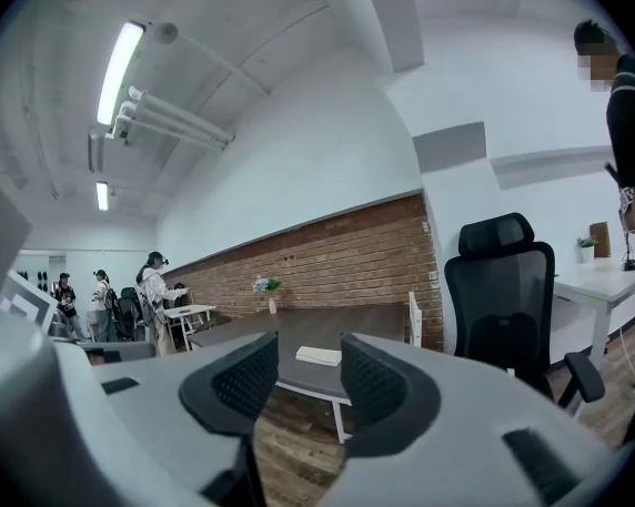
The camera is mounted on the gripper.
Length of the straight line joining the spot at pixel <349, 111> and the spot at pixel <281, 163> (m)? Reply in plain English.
About 0.70m apart.
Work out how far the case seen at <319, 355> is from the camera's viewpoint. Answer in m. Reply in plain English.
Approximately 0.54m.
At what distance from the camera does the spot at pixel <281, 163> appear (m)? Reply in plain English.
Roughly 1.33m from the viewpoint.
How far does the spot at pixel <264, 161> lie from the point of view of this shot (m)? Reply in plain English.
Roughly 1.43m from the viewpoint.
